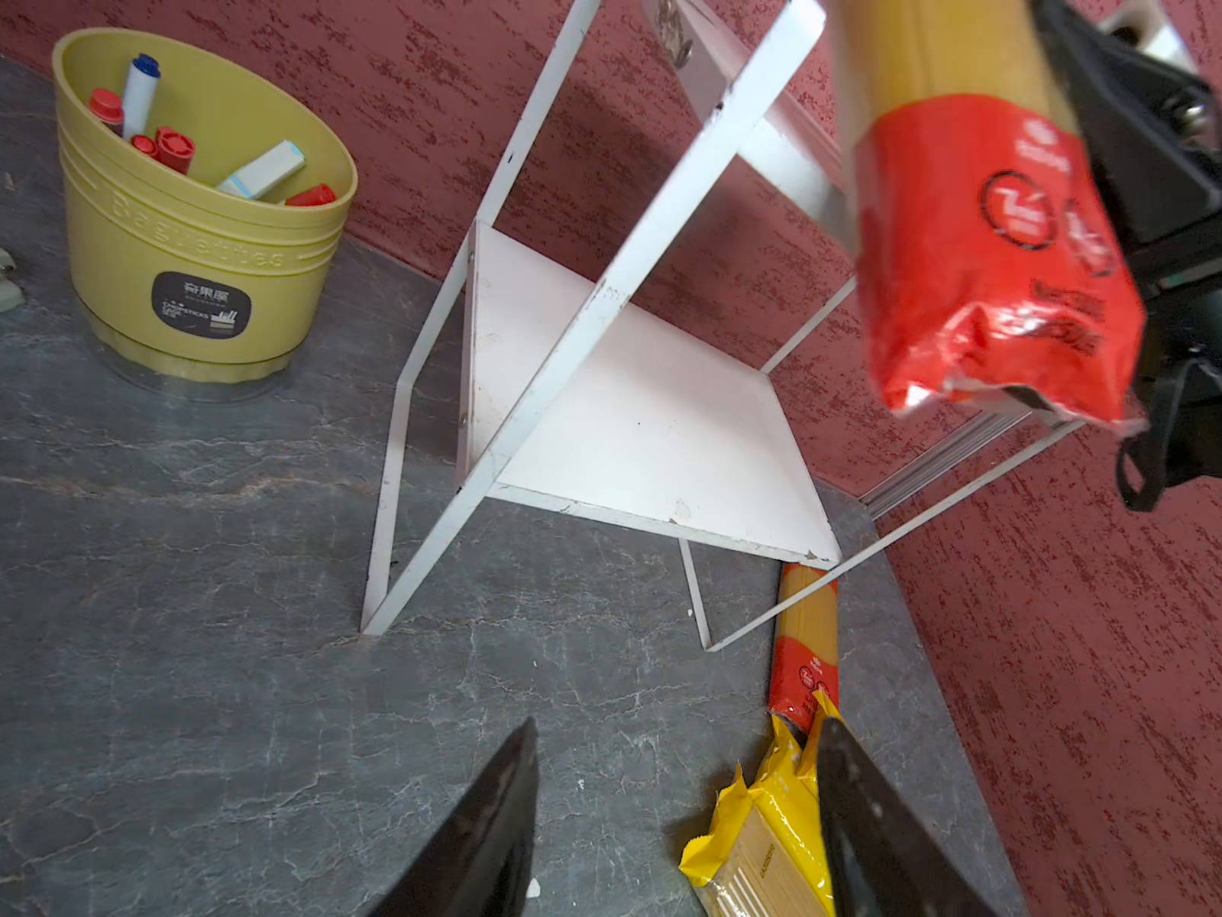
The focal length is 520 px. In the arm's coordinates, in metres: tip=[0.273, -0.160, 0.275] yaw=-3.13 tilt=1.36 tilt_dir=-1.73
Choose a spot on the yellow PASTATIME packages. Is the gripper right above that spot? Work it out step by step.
Yellow PASTATIME packages: at (761, 842)
Spot straight below the gripper: below the picture
Error right in the picture ≈ 0.263 m
Error up in the picture ≈ 0.065 m
Picture right, in the arm's axes = (cos(yaw), sin(yaw)) = (cos(-3.13), sin(-3.13)) = (-1.000, -0.012)
Picture up, in the arm's axes = (-sin(yaw), cos(yaw)) = (0.012, -1.000)
Move = error right × picture right + error up × picture up = 0.263 × (-1.000, -0.012) + 0.065 × (0.012, -1.000) = (-0.262, -0.068) m
Target = tip + move = (0.273, -0.160) + (-0.262, -0.068) = (0.011, -0.228) m
Distance to move = √((-0.262)² + (-0.068)²) = 0.271 m
Lined up (within 0.02 m)? 0.271 ≥ 0.02, so no
